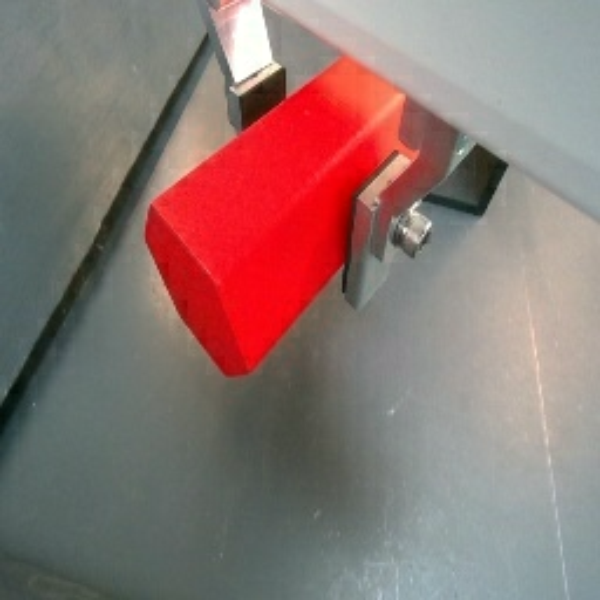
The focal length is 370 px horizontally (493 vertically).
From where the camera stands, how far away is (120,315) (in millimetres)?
194

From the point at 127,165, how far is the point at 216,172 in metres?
0.14

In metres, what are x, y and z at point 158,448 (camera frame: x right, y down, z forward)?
(-0.061, 0.051, 0.165)

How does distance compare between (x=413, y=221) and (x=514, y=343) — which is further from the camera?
(x=514, y=343)

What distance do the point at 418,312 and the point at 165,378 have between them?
138mm

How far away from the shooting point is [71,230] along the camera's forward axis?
0.636ft

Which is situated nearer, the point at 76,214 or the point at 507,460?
the point at 507,460

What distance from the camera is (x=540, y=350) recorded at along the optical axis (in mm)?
199

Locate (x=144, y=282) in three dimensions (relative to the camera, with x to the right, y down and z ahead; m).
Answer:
(-0.083, -0.007, 0.204)

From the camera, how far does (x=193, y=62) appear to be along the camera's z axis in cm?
29.9

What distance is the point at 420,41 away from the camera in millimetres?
65

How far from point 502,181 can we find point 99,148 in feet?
0.88

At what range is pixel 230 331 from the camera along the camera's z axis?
0.11m

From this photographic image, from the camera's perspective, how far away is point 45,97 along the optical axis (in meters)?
0.20

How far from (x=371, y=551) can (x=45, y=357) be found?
0.555 ft

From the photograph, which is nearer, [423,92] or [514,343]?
[423,92]

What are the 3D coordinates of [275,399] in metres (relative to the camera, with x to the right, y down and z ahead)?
(-0.009, 0.036, 0.179)

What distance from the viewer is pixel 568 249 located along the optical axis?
233 millimetres

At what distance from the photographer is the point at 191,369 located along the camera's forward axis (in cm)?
18.3

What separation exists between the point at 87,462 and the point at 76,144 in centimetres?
13.2

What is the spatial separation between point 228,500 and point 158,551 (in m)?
0.03

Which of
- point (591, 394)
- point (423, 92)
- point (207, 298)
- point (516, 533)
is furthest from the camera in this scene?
point (591, 394)

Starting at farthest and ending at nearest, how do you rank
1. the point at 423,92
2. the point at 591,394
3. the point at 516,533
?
1. the point at 591,394
2. the point at 516,533
3. the point at 423,92
